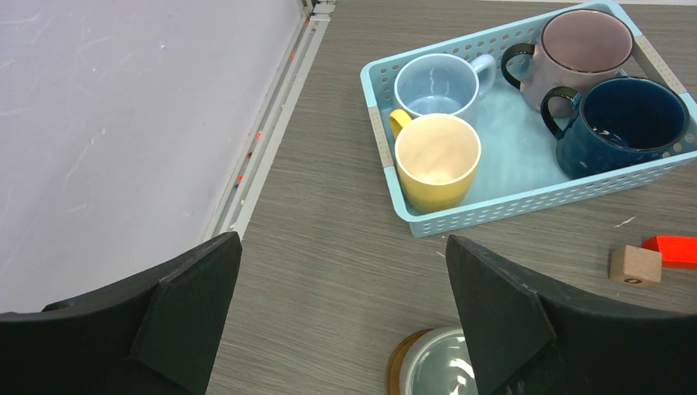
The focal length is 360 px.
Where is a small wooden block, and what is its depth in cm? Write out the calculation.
Position in the image: (634, 262)
Edge pixels: (632, 285), (640, 248)
Size in pixels = sqrt((640 - 632)**2 + (285 - 248)**2) = 38 px
True size ~ 3.7 cm
Distance from the camera = focal length * true size / size in pixels = 360 * 3.7 / 38 = 35.1 cm
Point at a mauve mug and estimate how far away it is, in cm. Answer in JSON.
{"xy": [582, 51], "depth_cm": 37.7}
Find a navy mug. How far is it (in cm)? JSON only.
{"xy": [630, 117], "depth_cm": 37.2}
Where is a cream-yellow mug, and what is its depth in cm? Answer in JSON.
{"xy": [436, 139], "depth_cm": 35.3}
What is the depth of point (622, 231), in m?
0.37
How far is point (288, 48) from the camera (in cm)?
63.0
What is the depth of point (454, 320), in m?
0.37
